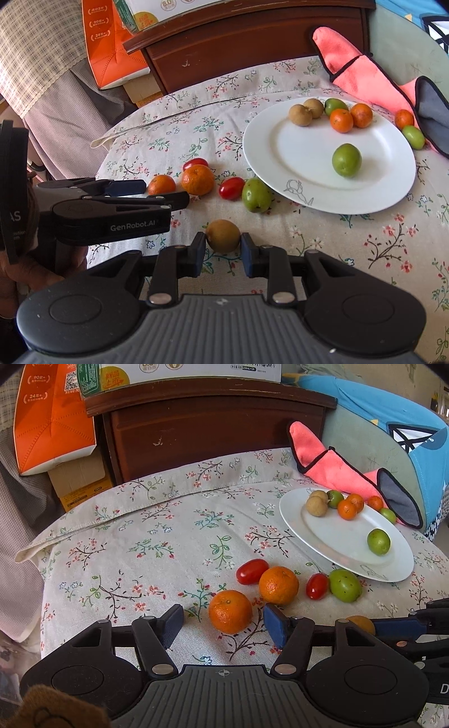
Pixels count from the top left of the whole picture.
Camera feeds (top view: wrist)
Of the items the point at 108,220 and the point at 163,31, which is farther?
the point at 163,31

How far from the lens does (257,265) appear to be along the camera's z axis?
93 millimetres

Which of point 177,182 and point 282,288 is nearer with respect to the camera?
point 282,288

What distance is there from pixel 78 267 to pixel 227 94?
341 millimetres

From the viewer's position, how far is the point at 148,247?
202 mm

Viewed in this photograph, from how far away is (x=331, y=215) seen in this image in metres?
0.16

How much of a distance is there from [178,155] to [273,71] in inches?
8.76

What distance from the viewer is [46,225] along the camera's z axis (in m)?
0.09

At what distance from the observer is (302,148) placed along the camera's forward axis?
0.22 meters

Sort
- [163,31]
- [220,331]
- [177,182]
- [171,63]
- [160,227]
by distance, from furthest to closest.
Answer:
[171,63], [163,31], [177,182], [160,227], [220,331]

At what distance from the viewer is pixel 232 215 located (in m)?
0.20

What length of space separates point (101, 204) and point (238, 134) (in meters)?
0.19

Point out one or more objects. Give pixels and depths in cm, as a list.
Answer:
- white plate (392, 193): 14.1 cm
- brown longan-like fruit (223, 236): 13.5 cm

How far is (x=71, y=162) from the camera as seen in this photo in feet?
1.70

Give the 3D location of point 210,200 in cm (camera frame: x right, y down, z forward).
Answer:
(-1.1, 1.2, 21.5)

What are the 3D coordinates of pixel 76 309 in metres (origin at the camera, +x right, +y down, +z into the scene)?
(-0.043, 0.036, 0.043)

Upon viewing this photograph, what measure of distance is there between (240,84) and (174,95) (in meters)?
0.13

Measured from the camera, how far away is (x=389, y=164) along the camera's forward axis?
16.9 centimetres
